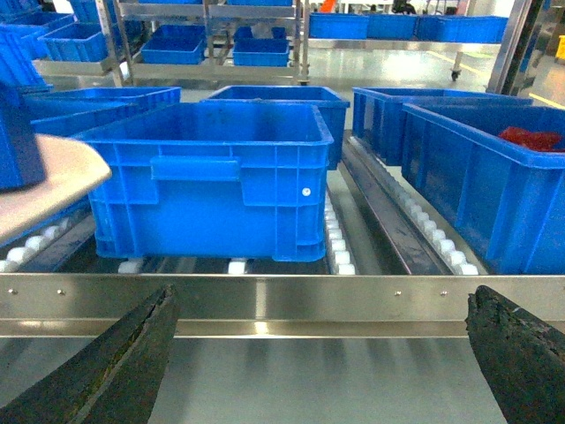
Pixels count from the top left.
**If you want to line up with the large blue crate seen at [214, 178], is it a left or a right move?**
Left

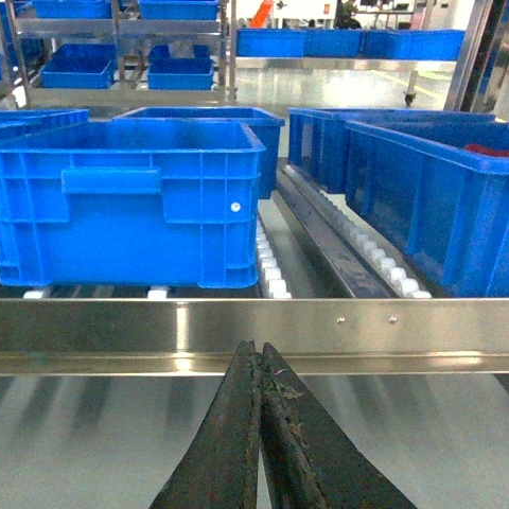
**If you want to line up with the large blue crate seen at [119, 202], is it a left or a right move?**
Left

